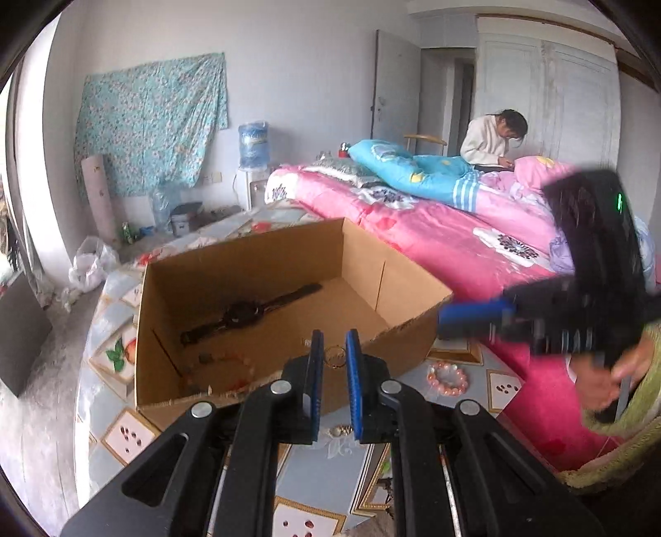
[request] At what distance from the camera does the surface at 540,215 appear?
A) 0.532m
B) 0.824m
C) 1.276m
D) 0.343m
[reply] A
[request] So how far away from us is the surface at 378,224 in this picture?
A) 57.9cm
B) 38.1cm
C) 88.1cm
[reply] A
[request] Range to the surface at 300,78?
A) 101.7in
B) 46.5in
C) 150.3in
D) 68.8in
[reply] D
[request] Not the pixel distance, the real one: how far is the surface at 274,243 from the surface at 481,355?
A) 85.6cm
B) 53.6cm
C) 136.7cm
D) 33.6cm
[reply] D
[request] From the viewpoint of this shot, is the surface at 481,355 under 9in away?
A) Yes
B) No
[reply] B
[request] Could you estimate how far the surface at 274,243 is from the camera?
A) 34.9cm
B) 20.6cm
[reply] A
